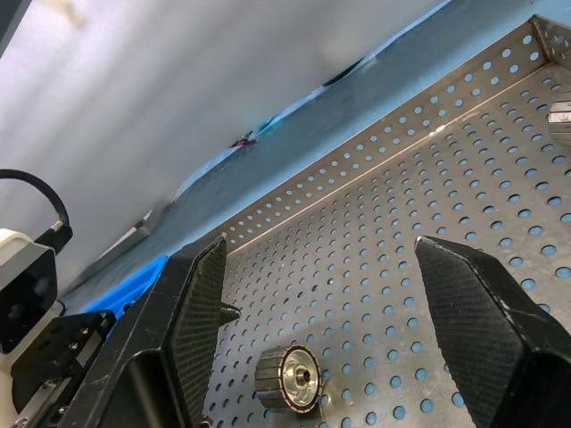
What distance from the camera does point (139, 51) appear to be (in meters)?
0.665

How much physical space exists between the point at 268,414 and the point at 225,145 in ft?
2.192

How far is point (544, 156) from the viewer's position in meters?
0.215

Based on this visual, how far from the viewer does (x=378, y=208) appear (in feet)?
0.974

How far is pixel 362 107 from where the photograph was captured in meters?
0.475

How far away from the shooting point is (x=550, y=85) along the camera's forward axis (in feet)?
0.831

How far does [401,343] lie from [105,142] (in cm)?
82.1

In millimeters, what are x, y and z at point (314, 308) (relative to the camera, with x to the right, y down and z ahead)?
(24, 67, 264)

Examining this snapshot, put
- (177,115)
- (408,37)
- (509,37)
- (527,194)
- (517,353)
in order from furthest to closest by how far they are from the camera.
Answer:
1. (177,115)
2. (408,37)
3. (509,37)
4. (527,194)
5. (517,353)

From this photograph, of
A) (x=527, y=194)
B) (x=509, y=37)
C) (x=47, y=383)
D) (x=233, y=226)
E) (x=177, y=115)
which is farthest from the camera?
(x=177, y=115)

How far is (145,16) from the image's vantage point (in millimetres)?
618

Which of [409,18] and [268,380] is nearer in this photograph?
[268,380]

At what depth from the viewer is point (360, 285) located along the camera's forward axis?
24.7cm

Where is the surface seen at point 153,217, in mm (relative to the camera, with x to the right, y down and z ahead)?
(-328, -1, 904)

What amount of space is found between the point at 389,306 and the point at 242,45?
569mm

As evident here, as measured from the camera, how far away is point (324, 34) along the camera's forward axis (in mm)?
592

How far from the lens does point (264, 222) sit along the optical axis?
409 mm

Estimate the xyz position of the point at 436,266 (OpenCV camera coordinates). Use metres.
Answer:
(0.041, 0.013, 0.094)

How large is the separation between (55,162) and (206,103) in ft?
1.403

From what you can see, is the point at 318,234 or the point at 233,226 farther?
the point at 233,226

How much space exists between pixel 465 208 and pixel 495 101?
0.386ft

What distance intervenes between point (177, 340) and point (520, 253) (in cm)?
18.5

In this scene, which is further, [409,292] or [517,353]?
[409,292]
